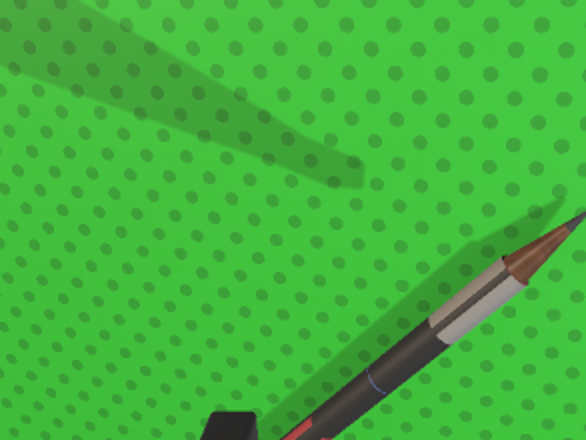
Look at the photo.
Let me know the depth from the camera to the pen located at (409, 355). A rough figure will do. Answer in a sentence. I'd say 21 cm.
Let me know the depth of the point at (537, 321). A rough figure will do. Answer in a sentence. I'd say 21 cm.
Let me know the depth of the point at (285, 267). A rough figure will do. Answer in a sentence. I'd say 23 cm.
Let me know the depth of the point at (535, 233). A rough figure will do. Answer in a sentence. I'd say 20 cm.
